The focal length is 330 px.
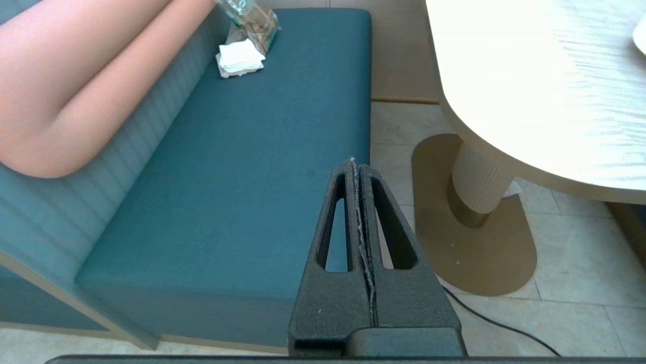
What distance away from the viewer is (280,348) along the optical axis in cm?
85.0

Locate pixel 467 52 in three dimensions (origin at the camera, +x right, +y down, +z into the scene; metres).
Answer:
(0.210, -0.196, 0.482)

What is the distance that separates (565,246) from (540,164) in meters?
0.97

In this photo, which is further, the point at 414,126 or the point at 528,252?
the point at 414,126

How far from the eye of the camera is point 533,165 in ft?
1.09

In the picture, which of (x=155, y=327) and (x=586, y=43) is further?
(x=155, y=327)

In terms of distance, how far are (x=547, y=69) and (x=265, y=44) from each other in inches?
34.70

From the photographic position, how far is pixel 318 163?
754mm

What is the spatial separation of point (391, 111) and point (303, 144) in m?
0.88

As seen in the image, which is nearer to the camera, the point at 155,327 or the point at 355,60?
the point at 155,327

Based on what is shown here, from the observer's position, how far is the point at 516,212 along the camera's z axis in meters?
1.13

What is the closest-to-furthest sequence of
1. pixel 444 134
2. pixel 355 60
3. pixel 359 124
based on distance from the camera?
pixel 359 124
pixel 355 60
pixel 444 134

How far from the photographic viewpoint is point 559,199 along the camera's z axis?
1198 millimetres

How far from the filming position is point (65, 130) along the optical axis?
20.65 inches

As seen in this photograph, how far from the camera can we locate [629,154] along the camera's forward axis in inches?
13.38

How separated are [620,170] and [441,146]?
104.5 cm

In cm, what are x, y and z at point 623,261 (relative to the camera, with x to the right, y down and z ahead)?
(95.0, 24.0, 103.6)

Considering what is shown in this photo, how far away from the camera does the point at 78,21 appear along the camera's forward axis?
1.796ft

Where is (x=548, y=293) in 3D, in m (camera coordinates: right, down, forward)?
(0.673, 0.326, 0.980)

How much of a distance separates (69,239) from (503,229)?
1.18 metres

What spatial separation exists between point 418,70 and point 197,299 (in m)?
1.35

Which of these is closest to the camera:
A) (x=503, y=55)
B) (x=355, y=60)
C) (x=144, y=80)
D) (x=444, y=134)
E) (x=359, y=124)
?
(x=503, y=55)

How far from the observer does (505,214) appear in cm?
112.6
